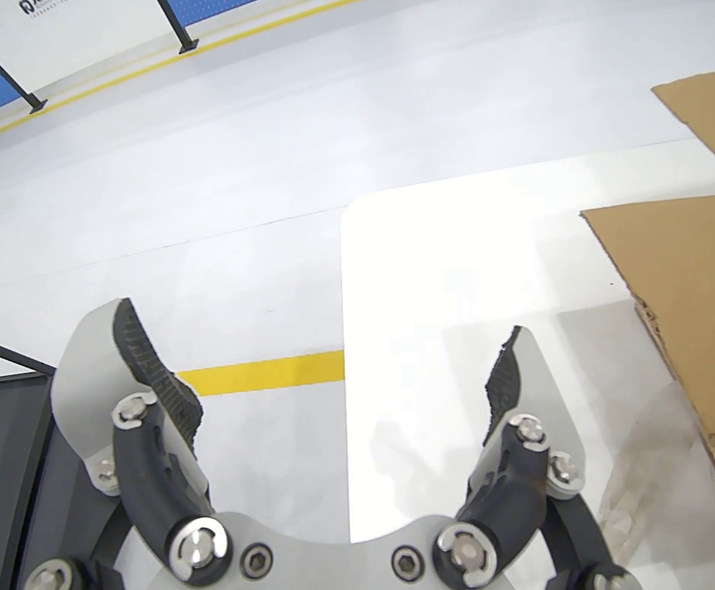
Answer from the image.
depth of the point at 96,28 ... 223.7 centimeters
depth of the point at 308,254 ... 131.0 centimeters
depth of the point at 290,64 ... 198.7 centimeters
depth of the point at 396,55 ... 183.3 centimeters
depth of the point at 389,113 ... 161.3 centimeters
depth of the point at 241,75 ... 203.2 centimeters
